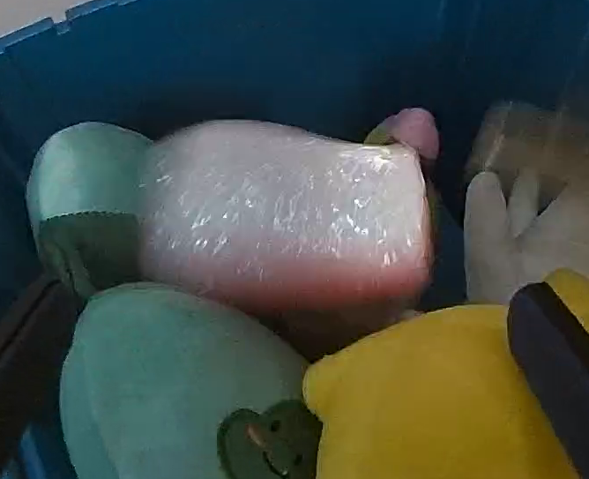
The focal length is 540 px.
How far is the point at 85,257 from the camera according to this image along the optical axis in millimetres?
228

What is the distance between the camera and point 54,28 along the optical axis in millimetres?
277

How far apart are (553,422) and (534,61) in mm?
323

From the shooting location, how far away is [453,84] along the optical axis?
1.466 ft

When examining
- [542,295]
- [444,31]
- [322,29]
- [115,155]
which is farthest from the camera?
[444,31]

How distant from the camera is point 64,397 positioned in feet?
0.550

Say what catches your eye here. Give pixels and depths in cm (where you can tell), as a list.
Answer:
- tissue pack (288,213)
- blue container (288,28): 35.5 cm
- teal plush (182,434): 16.0 cm

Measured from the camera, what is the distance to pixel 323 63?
0.396m

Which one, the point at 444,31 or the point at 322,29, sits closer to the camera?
the point at 322,29

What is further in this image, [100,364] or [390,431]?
[100,364]

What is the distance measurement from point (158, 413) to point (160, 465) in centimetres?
1.7

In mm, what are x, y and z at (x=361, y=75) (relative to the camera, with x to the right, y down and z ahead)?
(56, -132, 426)

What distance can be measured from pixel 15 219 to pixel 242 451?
0.611 feet

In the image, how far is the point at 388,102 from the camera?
470mm

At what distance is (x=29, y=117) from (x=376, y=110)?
0.293 meters

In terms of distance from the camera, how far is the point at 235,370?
6.92 inches

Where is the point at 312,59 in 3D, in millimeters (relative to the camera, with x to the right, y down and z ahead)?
(14, -133, 388)

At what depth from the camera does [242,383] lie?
17.4 centimetres
